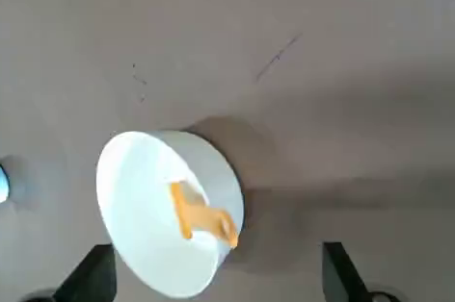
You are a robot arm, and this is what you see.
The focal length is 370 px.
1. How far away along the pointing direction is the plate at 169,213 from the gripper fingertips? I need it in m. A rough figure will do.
0.14 meters forward.
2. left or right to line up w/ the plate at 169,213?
Left.
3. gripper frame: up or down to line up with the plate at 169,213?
Down.
